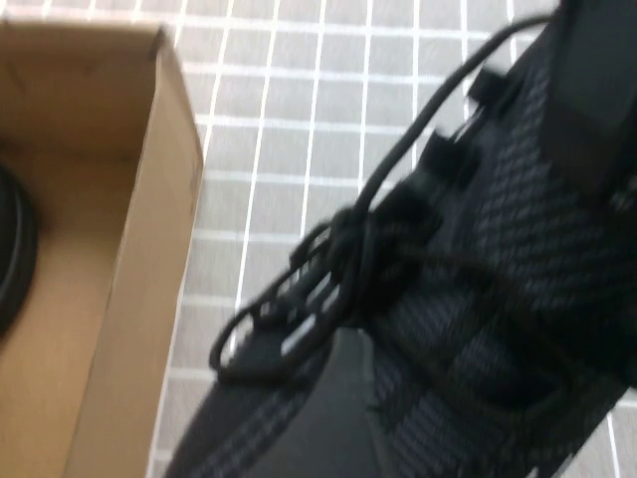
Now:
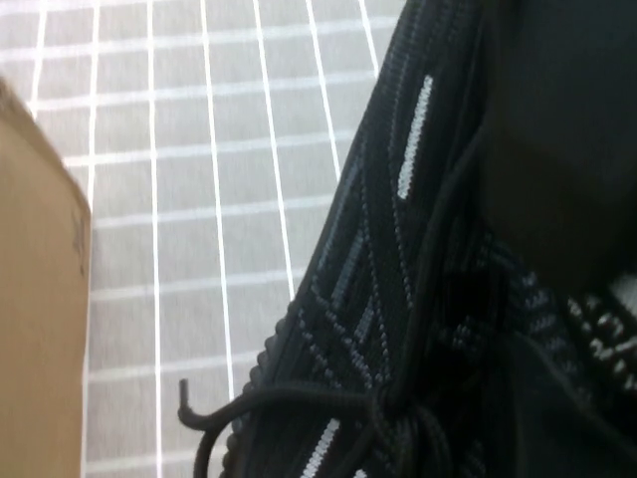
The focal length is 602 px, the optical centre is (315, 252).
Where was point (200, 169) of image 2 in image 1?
[297, 142]
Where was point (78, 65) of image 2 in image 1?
[211, 35]
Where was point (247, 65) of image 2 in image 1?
[353, 57]
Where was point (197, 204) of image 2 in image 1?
[290, 171]
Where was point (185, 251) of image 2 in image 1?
[274, 209]
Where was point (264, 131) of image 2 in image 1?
[357, 117]
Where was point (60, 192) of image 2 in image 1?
[186, 143]
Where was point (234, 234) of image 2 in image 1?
[317, 201]
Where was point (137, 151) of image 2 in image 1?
[248, 118]
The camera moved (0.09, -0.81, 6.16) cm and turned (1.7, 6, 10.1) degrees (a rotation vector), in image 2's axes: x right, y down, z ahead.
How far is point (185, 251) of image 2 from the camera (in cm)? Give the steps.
In image 1: (274, 209)
Lens distortion: small
Corrected for the turn = (274, 209) rotated by (-1.7, -6, -10.1) degrees = (205, 240)
Parallax in x = 205 - 185 = 20 px
Pixels from centre = 205 - 315 = -110 px
Depth = (focal length · move right - pixels from centre · move ahead) / parallax = (602 · 0.09 - (-110) · 6.16) / 20 = (54.18 - (-677.6)) / 20 = 731.78 / 20 = 36.6 cm
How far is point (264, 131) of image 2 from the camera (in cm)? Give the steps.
In image 1: (357, 117)
Lens distortion: small
Corrected for the turn = (357, 117) rotated by (-1.7, -6, -10.1) degrees = (272, 136)
Parallax in x = 272 - 264 = 8 px, too small to triangulate
Estimated depth ≈ 40.2 cm
